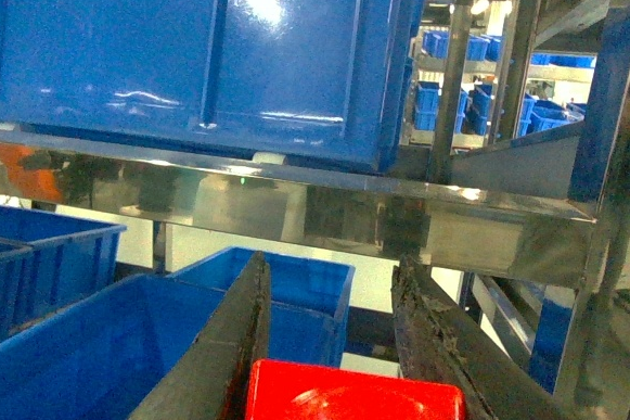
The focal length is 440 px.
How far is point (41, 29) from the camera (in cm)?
34.8
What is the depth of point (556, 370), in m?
0.251
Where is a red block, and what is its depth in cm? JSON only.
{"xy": [354, 392], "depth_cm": 5.9}
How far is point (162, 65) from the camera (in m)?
0.324
